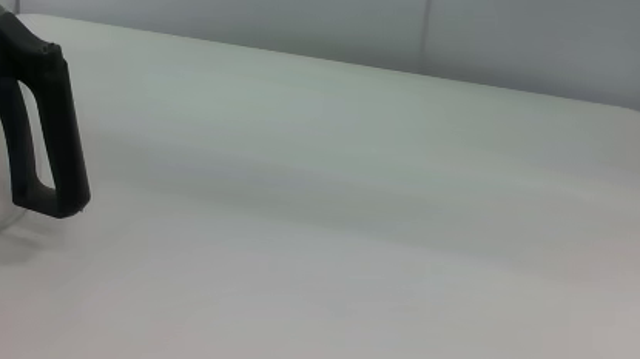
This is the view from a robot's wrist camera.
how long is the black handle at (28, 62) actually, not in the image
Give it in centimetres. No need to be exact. approximately 10 centimetres
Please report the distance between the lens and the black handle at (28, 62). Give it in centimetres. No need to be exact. approximately 46 centimetres
